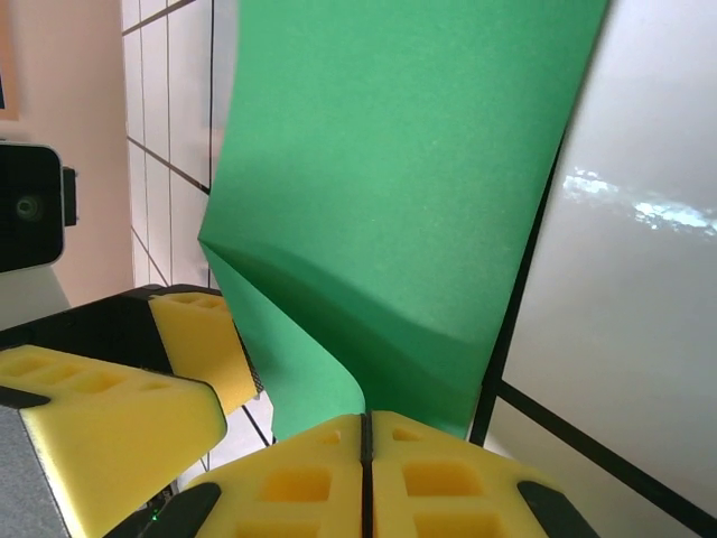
The lateral move that lines the hand up with the green sheet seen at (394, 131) is 0.7 centimeters to the right.
The forward distance from the fingertips along the tool axis to the green sheet is 4.2 centimeters.
